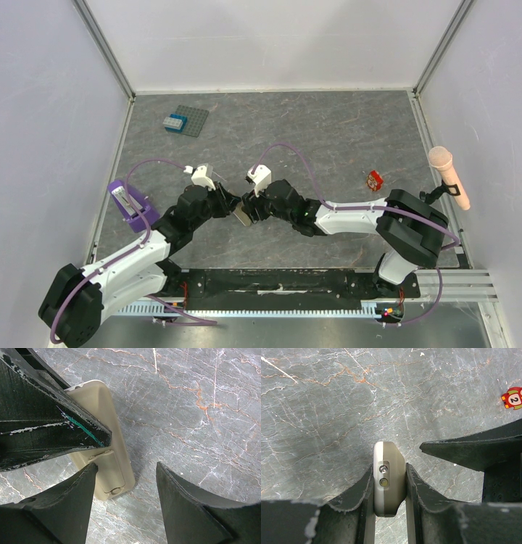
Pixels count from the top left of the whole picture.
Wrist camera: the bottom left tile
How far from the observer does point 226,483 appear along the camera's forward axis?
202 mm

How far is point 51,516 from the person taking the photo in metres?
0.063

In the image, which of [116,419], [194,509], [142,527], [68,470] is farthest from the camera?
[68,470]

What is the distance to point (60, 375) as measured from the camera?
0.858ft

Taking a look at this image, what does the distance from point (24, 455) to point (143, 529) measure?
0.155 meters

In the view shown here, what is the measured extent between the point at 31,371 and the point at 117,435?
78mm

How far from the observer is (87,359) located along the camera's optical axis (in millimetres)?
261

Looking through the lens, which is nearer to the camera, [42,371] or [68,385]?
[42,371]

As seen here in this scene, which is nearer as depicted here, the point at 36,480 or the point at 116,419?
the point at 116,419

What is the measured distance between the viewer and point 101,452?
14.7 centimetres

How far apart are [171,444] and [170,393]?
0.068 m

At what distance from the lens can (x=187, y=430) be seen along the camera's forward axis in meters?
0.220

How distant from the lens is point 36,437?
0.108m

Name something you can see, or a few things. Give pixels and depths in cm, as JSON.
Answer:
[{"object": "battery cover", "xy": [111, 474], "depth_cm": 16.8}]

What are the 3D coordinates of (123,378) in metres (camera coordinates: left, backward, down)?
(0.009, -0.246, -0.094)

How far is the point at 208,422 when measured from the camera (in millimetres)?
219

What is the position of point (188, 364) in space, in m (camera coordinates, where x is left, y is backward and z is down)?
(-0.078, -0.238, -0.109)

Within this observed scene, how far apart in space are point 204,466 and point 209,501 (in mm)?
150
